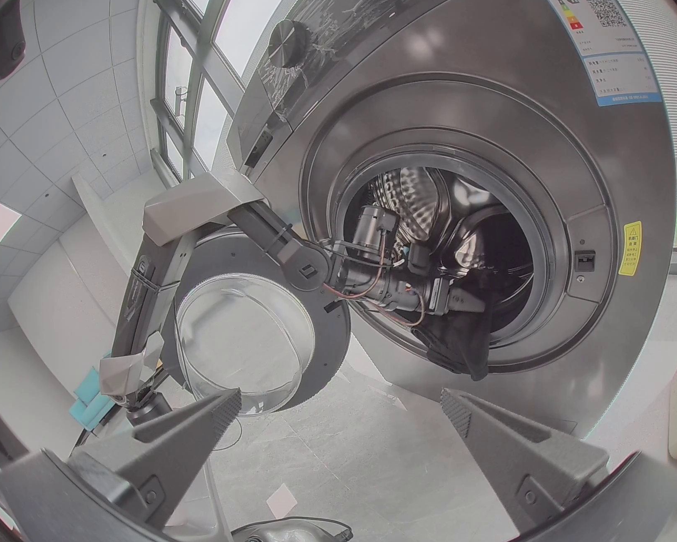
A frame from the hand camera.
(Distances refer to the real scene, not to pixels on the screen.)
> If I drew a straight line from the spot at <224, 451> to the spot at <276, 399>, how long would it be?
71.4 cm
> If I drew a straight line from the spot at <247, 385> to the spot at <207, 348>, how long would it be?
13.3 cm
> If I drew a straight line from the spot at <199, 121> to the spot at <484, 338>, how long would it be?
265.8 cm
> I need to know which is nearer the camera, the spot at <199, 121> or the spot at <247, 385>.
the spot at <247, 385>
